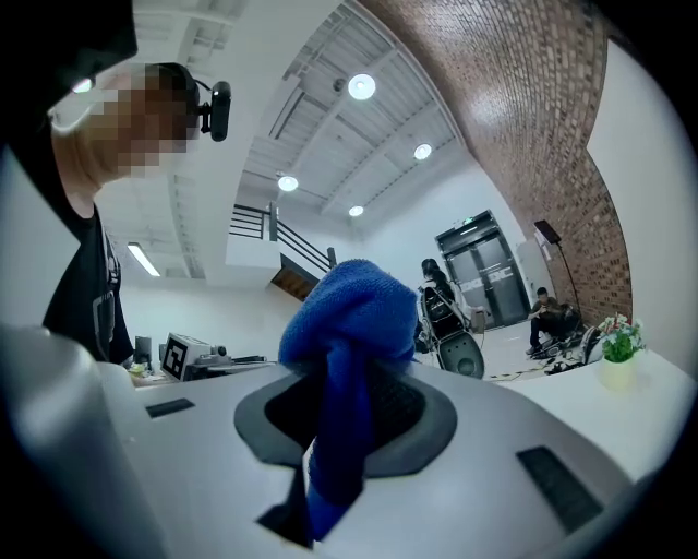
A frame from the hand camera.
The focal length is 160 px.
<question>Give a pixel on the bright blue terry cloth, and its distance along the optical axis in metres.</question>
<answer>350,326, 0.10 metres</answer>
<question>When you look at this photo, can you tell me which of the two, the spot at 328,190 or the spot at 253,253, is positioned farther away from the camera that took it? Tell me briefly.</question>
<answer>The spot at 328,190, it's more distant.</answer>
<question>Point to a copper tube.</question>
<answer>This photo doesn't show any copper tube.</answer>
